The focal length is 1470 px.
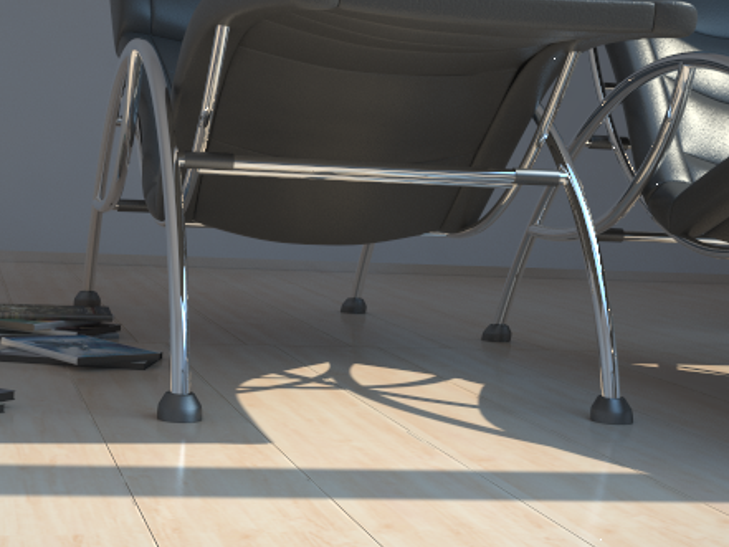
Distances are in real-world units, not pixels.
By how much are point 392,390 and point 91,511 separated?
1.13 metres

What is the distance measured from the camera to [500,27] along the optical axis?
2117mm

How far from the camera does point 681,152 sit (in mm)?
3057

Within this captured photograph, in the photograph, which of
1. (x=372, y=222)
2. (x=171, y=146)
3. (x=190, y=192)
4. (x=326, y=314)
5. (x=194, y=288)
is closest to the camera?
(x=171, y=146)

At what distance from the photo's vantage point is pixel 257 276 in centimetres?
534

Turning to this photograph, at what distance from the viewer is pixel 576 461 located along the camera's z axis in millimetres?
2198

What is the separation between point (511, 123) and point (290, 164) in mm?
515

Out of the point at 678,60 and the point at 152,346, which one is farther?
the point at 152,346

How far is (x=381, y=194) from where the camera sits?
2991 mm

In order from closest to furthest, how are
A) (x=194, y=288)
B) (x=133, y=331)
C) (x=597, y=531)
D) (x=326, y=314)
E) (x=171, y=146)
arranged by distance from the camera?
(x=597, y=531) → (x=171, y=146) → (x=133, y=331) → (x=326, y=314) → (x=194, y=288)

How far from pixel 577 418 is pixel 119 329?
1.24 meters

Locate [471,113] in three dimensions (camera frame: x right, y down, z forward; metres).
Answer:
(0.21, -0.31, 2.84)

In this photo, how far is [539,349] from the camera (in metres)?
3.58

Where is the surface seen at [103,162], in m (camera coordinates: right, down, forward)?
(-0.66, -0.28, 3.68)

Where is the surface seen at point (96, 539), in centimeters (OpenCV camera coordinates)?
(-29, 29, 161)

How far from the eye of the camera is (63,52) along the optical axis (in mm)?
5448

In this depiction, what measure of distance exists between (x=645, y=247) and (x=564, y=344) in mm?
2553

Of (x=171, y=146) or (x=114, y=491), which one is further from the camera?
(x=171, y=146)

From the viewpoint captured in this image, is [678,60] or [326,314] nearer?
[678,60]

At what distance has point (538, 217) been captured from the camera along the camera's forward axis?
3458mm

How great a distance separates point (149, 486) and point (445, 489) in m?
0.39

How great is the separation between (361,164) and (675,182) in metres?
0.71

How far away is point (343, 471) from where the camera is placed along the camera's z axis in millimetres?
2036
